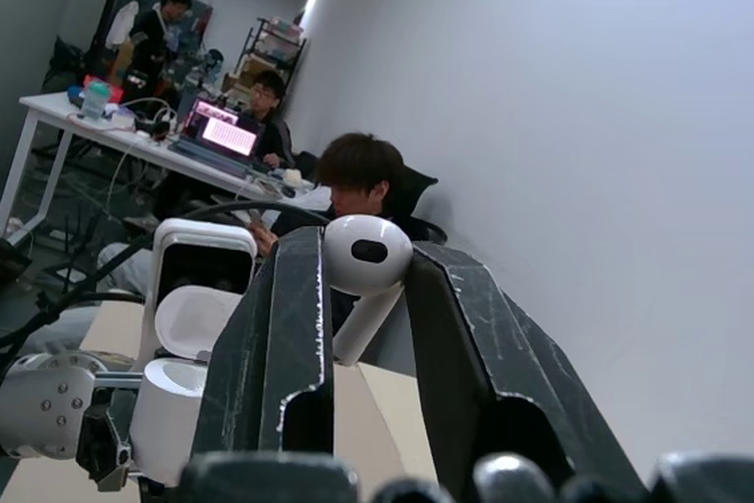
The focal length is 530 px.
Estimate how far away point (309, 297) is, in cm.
7.1
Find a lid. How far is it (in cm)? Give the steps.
Position in the image: (194, 313)
Endpoints: (172, 353), (206, 288)
Size in pixels = √((206 − 172)² + (353 − 288)²) = 73 px
Physical size ≈ 3.1 cm
Depth = focal length × physical size / size in pixels = 530 × 3.1 / 73 = 22.5 cm
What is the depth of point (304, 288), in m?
0.073
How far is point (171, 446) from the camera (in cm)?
19.8
